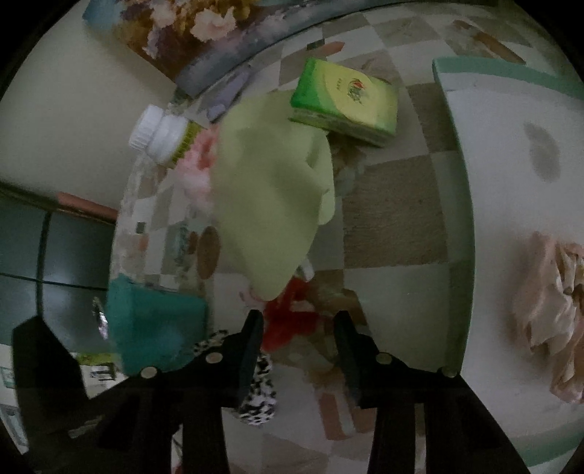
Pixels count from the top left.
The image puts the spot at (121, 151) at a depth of 23 inches.
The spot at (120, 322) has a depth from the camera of 5 inches.
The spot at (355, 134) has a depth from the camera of 5 inches.
